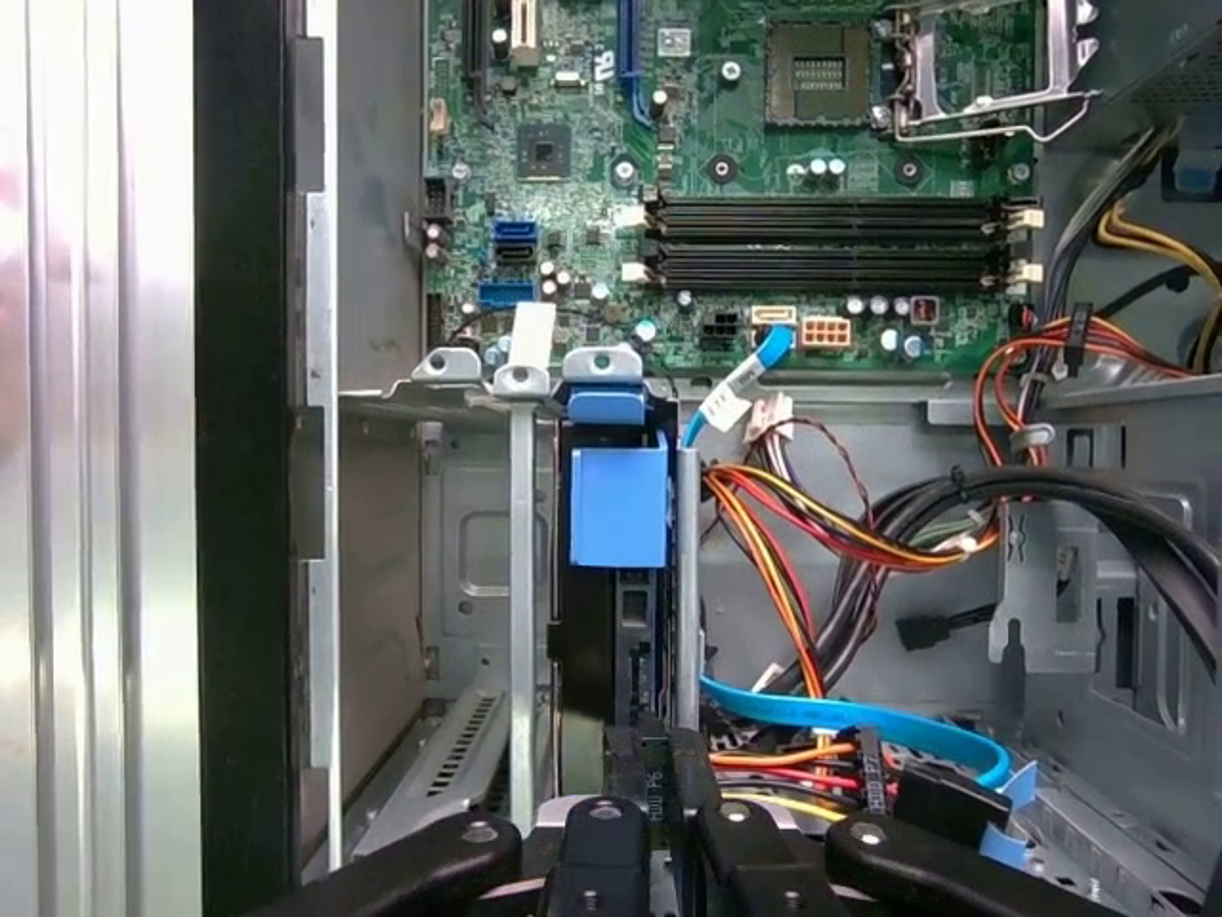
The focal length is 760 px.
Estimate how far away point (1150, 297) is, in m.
0.311
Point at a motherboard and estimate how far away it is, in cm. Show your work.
Location: (690, 172)
Edge pixels: (426, 187), (1032, 187)
Size in pixels = 1032 - 426 = 606 px
True size ≈ 24.6 cm
Distance = focal length × true size / size in pixels = 760 × 24.6 / 606 = 30.9 cm
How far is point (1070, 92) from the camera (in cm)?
27.7
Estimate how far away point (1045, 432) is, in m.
0.274
